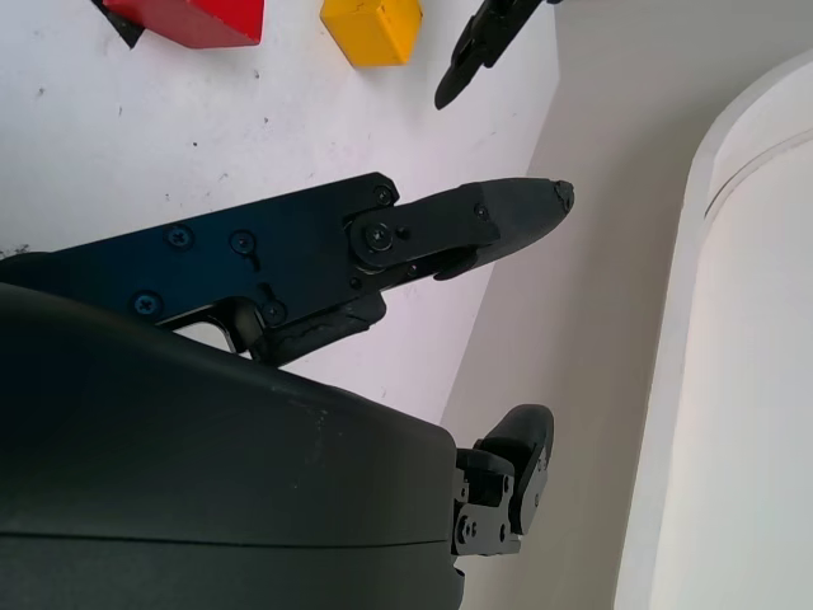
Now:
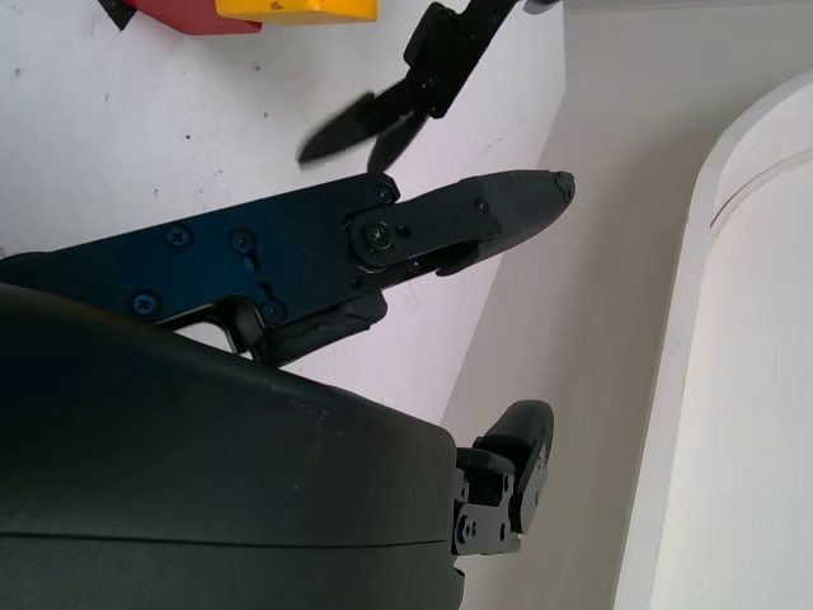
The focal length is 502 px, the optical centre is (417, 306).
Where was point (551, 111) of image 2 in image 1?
[545, 104]
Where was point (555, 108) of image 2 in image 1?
[549, 101]
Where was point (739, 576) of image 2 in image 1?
[742, 553]
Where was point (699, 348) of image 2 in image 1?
[698, 333]
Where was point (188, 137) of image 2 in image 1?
[195, 144]
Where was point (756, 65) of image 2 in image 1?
[747, 51]
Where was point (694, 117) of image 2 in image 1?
[687, 105]
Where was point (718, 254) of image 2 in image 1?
[714, 240]
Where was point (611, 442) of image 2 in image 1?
[613, 428]
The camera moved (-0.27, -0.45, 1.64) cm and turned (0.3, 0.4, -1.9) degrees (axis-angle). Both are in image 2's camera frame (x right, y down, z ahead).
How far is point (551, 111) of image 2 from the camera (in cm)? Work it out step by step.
In image 1: (545, 104)
Lens distortion: small
Corrected for the turn = (545, 104) rotated by (-0.3, -0.4, 1.9) degrees = (548, 112)
Disparity in x = 548 - 551 = -3 px, too small to triangulate
Depth ≈ 104.1 cm
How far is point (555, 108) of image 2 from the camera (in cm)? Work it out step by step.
In image 1: (549, 101)
Lens distortion: small
Corrected for the turn = (549, 101) rotated by (-0.3, -0.4, 1.9) degrees = (552, 109)
Disparity in x = 552 - 555 = -3 px, too small to triangulate
Depth ≈ 106.1 cm
